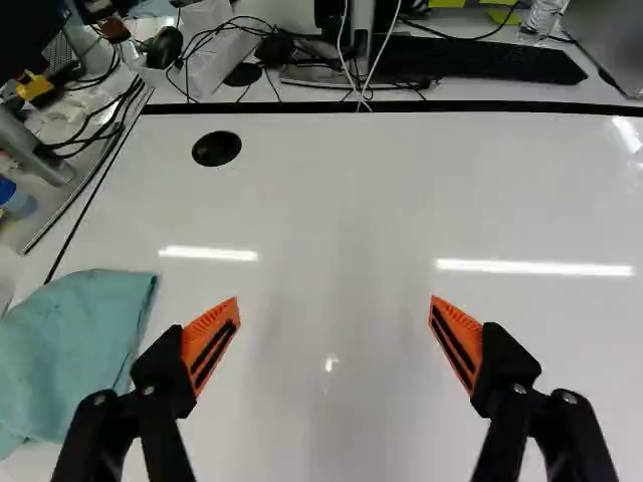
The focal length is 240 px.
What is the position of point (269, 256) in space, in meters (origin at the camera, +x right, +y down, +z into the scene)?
(-0.085, 0.009, 0.337)

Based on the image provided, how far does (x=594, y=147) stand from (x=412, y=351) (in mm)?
500

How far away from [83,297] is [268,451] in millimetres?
281

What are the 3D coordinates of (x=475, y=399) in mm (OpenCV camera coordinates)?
(73, 75, 119)

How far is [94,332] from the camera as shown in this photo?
0.885ft

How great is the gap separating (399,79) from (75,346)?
2.160 ft

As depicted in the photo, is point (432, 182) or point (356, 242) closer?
point (356, 242)

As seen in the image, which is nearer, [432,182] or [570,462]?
[570,462]

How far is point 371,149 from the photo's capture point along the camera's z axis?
1.380 feet

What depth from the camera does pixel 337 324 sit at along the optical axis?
295 millimetres

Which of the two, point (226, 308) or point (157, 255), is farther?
point (157, 255)

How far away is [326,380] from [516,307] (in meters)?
0.253

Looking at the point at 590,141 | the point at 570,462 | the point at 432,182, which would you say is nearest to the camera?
the point at 570,462

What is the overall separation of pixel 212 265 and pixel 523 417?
34.3 centimetres

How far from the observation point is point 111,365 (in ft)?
0.857

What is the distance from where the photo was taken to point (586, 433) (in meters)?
0.084

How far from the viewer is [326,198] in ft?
1.240

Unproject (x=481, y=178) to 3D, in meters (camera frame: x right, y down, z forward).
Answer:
(0.247, -0.118, 0.388)

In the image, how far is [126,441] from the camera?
0.105 m

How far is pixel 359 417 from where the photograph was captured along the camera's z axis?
254mm

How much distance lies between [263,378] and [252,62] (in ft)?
2.072

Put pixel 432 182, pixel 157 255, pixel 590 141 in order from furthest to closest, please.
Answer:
pixel 590 141 → pixel 432 182 → pixel 157 255

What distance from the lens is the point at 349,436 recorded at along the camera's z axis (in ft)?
0.810
